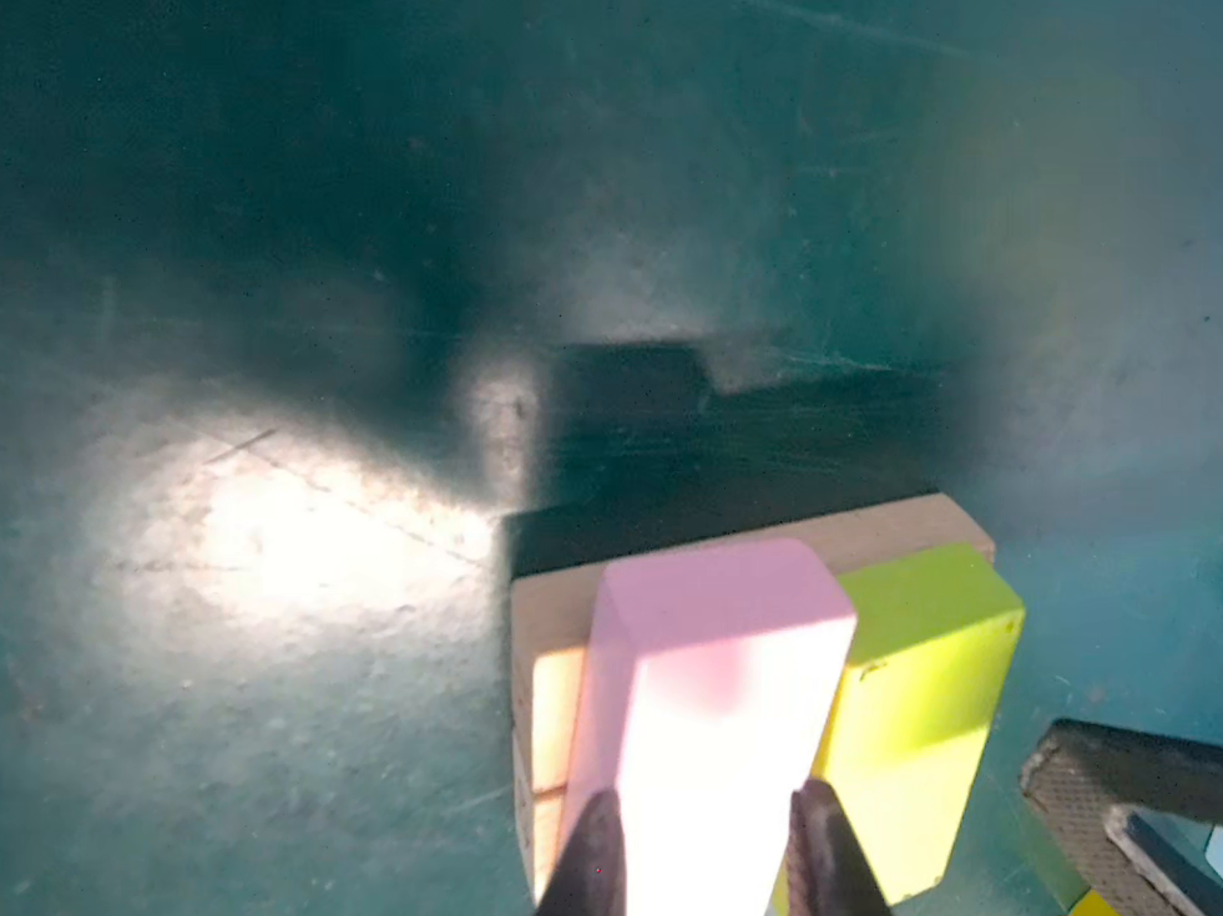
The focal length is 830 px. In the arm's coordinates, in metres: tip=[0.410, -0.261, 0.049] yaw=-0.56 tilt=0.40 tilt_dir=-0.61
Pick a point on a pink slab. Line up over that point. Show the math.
Pink slab: pixel (726, 627)
Where the gripper would land: (666, 764)
Error right in the image ≈ 0.008 m
Error up in the image ≈ 0.015 m
Image right, in the arm's axes = (cos(yaw), sin(yaw)) = (cos(-0.56), sin(-0.56)) = (0.847, -0.531)
Image up, in the arm's axes = (-sin(yaw), cos(yaw)) = (0.531, 0.847)
Move = error right × image right + error up × image up = 0.008 × (0.847, -0.531) + 0.015 × (0.531, 0.847) = (0.015, 0.008) m
Goal = tip + move = (0.410, -0.261) + (0.015, 0.008) = (0.425, -0.253) m
Length of the move = √(0.015² + 0.008²) = 0.017 m
Lined up before moving (within 0.02 m)? 0.017 < 0.02, so yes
